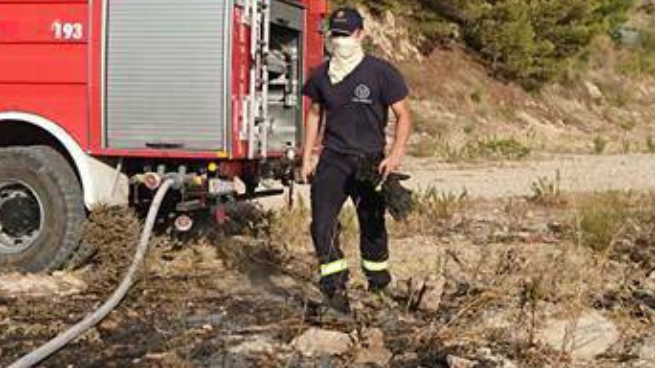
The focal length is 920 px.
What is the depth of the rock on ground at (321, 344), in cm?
489.8
